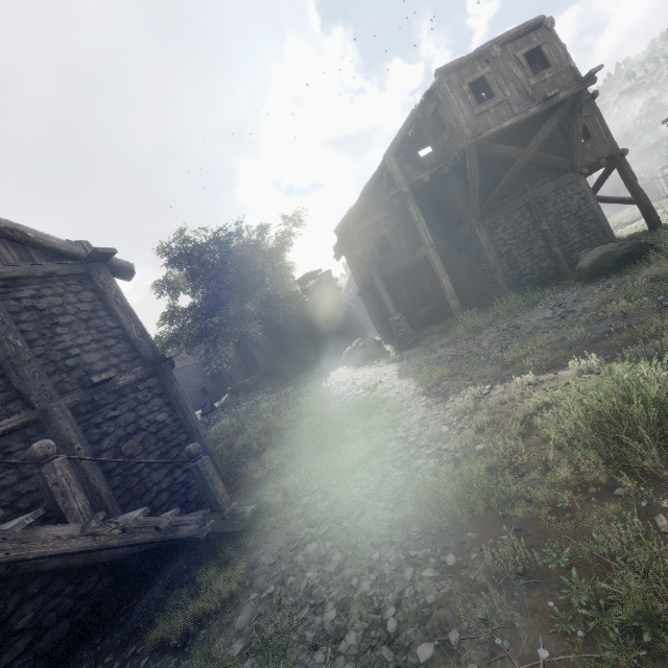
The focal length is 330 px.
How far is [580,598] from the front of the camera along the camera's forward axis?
2551 millimetres

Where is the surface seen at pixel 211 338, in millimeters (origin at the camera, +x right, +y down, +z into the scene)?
(-7103, 272, 19344)

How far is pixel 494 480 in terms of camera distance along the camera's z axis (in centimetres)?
409

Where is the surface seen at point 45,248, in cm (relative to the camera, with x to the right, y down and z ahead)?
(-647, -191, 748)

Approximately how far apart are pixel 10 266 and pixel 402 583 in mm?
8884

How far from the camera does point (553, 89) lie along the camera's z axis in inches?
497

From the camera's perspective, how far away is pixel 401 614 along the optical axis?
124 inches

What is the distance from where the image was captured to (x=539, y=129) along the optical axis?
14.8m

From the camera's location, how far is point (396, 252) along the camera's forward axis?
17.5 meters

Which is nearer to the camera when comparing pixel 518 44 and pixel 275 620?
pixel 275 620

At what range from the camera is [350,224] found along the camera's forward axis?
17.4 m

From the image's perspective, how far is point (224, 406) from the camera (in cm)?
2183

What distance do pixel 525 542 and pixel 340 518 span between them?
8.86ft

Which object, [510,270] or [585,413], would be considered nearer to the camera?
[585,413]

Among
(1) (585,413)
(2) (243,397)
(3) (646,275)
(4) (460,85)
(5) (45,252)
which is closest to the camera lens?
(1) (585,413)

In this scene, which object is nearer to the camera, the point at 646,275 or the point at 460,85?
the point at 646,275

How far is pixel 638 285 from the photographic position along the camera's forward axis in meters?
8.88

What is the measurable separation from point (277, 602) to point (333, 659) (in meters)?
1.26

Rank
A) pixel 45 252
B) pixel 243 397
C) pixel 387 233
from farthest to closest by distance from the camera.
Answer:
pixel 243 397 > pixel 387 233 > pixel 45 252

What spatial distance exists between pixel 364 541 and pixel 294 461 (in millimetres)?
4194

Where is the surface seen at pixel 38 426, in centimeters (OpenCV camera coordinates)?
(-536, 167, 605)

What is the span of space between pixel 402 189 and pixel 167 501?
14.1 m

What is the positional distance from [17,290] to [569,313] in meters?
13.6
